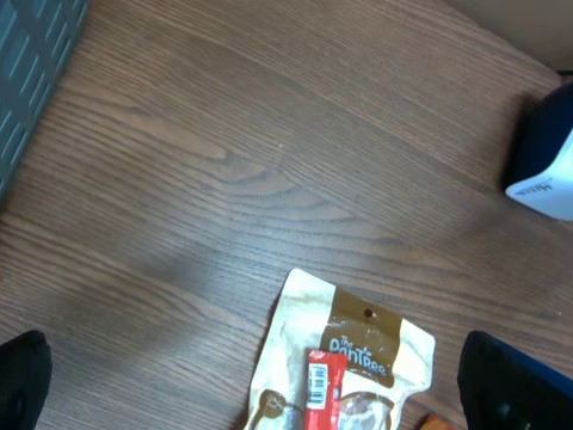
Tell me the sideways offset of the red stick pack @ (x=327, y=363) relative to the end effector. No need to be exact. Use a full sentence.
Compared with the fingertips, the red stick pack @ (x=327, y=363) sits off to the side by 63 mm to the right.
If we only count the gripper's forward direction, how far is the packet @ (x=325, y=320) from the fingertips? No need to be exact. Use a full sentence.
In the gripper's forward direction, the gap from the tips to the packet @ (x=325, y=320) measures 182 mm.
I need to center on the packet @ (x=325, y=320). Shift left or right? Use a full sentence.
To center on the packet @ (x=325, y=320), the arm must translate right.
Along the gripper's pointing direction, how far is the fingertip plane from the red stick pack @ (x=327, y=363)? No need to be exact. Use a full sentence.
In the pointing direction, the distance still to close between the jaws and the red stick pack @ (x=327, y=363) is 152 mm.
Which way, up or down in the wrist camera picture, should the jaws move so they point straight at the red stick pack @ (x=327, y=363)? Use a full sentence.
To be aimed dead at the red stick pack @ (x=327, y=363), I should move in my camera view down.
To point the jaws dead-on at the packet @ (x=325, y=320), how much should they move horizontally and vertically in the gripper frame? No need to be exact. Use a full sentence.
To line the gripper up with the packet @ (x=325, y=320) in its own frame, it should move 64 mm to the right and 149 mm down.
